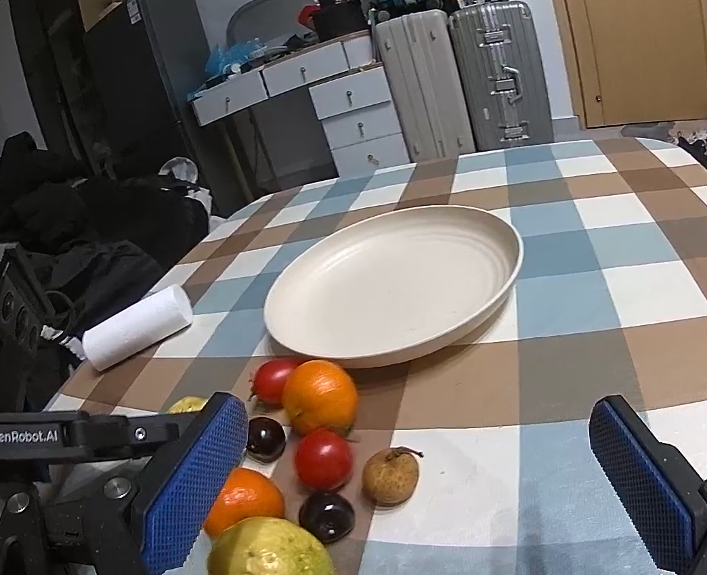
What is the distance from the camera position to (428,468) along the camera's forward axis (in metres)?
0.183

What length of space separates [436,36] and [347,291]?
5.099 ft

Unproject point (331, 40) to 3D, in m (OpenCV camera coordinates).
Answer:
(-0.133, -1.074, 1.589)

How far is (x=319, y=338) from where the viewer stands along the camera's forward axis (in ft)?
0.972

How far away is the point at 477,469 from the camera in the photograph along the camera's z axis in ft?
0.566

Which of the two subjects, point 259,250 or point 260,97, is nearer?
point 259,250

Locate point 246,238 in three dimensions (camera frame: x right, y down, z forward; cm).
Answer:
(-15.1, -6.8, 56.9)

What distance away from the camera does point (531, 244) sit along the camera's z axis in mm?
314

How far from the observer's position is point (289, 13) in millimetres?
1868

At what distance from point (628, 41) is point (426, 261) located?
2.370 m

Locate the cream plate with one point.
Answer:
[501,283]

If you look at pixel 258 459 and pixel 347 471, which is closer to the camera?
pixel 347 471

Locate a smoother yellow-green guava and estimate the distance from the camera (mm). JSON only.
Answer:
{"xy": [273, 571], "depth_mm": 118}

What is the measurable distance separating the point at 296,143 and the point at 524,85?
1.242 meters

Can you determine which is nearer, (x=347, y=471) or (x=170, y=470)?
(x=170, y=470)

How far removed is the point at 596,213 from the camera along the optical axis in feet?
1.051

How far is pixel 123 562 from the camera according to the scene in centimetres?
4.9

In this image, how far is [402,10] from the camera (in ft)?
4.919

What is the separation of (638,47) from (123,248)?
2550 millimetres
